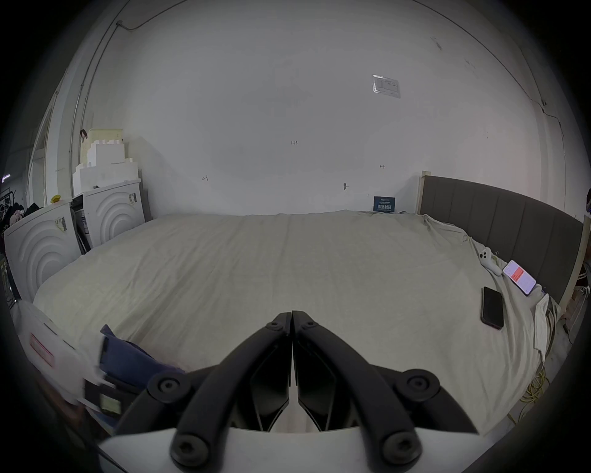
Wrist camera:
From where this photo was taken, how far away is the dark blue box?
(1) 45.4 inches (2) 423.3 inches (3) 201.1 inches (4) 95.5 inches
1
